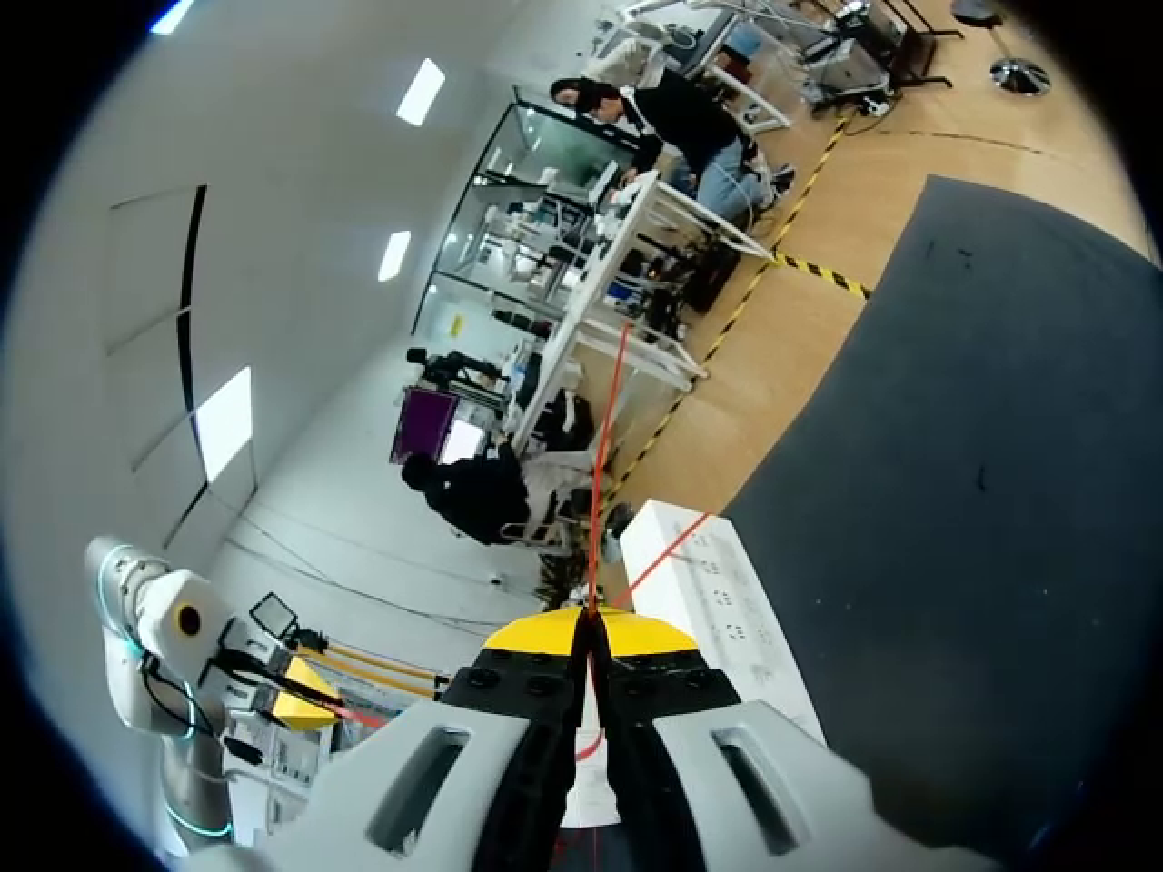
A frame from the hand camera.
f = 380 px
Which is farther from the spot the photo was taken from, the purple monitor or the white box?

purple monitor

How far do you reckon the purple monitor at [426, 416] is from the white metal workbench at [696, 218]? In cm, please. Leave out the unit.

203.6

